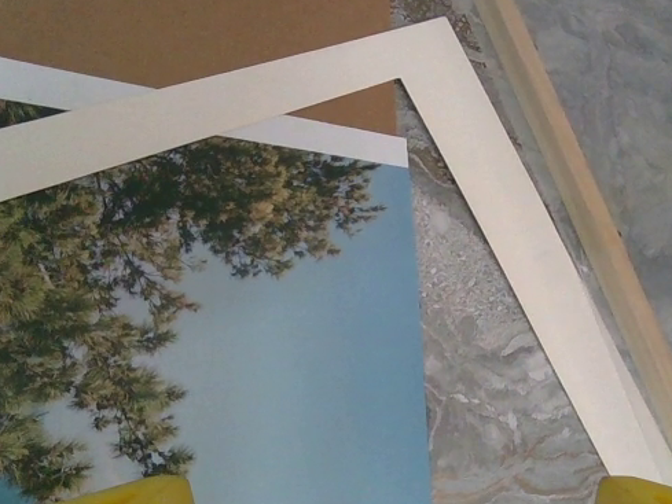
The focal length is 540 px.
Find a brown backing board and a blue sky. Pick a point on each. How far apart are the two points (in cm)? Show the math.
Brown backing board: at (149, 29), depth ≈ 22.3 cm
Blue sky: at (301, 416), depth ≈ 21.8 cm
Difference across the image ≈ 17.3 cm
Depth difference = 22.3 − 21.8 = 0.5 cm
Total distance = √(difference across the image² + depth difference²) = √(17.3² + 0.5²) = 17.3 cm
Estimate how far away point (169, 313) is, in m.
0.204
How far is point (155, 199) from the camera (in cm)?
21.0
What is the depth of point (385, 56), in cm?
27.7
